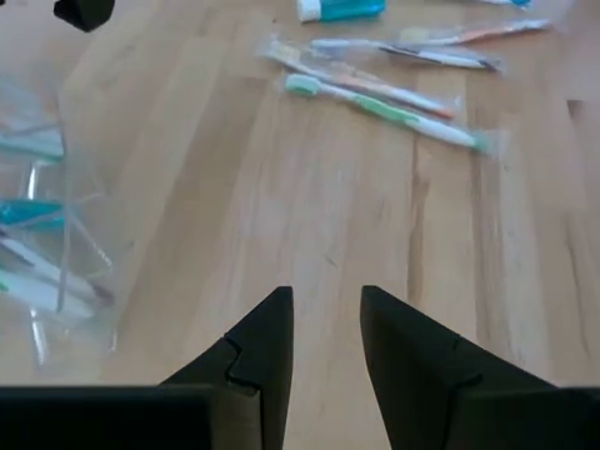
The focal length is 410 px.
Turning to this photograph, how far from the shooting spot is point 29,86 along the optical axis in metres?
0.363

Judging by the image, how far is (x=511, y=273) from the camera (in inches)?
11.47

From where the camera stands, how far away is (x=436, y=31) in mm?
428

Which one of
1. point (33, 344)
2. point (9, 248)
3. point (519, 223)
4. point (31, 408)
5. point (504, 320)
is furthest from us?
point (519, 223)

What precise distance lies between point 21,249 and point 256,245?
0.144m

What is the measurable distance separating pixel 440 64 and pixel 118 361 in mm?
384

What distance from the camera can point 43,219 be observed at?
0.254m

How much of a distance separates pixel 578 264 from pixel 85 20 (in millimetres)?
344

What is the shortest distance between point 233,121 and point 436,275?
0.687ft

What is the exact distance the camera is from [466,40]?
0.424 meters

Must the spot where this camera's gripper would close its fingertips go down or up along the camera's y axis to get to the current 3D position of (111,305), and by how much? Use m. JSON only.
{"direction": "down", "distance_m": 0.034}

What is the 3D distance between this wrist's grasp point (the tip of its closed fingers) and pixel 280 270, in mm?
176

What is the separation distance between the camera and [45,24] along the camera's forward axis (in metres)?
0.410

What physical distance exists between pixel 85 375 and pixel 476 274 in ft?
0.876

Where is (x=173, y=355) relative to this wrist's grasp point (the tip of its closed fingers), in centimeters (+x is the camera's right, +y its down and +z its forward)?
(-8.6, 6.2, 14.1)

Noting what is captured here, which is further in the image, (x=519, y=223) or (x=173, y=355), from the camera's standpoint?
(x=519, y=223)

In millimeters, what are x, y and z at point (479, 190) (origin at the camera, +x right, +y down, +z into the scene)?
(143, -27, 327)

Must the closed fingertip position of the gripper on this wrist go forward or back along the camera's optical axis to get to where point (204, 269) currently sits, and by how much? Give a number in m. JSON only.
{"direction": "forward", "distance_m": 0.172}

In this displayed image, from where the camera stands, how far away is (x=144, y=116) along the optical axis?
0.351 meters

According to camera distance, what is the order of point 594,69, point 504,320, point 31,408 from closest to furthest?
point 31,408, point 504,320, point 594,69

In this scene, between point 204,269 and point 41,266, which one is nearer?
point 41,266

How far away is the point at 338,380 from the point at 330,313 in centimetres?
4.3

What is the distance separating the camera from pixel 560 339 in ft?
0.881

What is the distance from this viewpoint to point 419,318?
8.5 centimetres

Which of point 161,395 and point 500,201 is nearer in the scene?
point 161,395

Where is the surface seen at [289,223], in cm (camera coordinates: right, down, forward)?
(-0.8, -0.1, 30.4)

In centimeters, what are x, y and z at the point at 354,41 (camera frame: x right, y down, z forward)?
(5.5, -18.6, 41.4)
